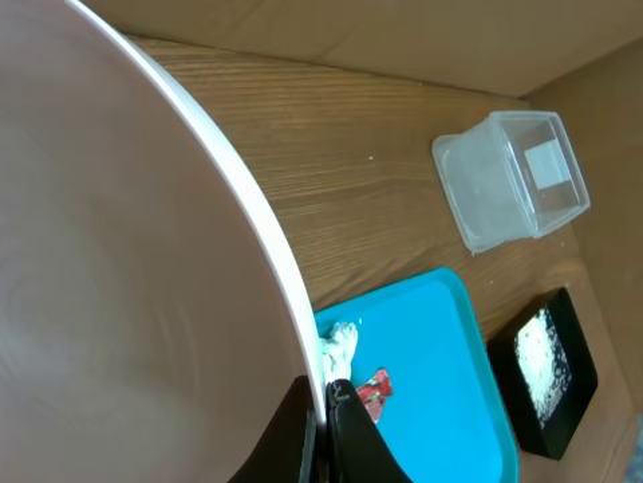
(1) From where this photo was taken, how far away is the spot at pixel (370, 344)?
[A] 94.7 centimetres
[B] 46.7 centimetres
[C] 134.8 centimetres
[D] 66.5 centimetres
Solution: B
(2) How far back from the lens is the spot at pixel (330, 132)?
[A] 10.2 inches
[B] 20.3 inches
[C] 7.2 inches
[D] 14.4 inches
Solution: B
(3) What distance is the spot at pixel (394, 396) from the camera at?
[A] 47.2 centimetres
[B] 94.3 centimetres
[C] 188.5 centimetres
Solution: A
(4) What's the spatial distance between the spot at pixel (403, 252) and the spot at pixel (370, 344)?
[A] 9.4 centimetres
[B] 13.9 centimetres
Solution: B
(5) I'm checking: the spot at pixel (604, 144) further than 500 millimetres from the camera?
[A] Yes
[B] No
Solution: A
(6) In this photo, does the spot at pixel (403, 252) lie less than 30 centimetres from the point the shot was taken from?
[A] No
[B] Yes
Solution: A
